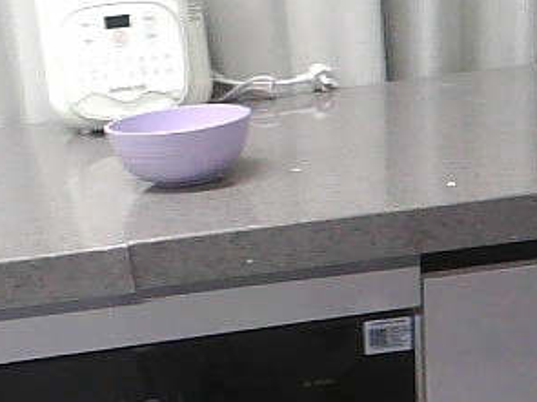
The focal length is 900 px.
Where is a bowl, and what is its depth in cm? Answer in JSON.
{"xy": [181, 146], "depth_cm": 77.4}
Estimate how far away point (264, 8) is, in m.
1.250
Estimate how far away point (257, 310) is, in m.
0.720
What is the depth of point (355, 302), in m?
0.724
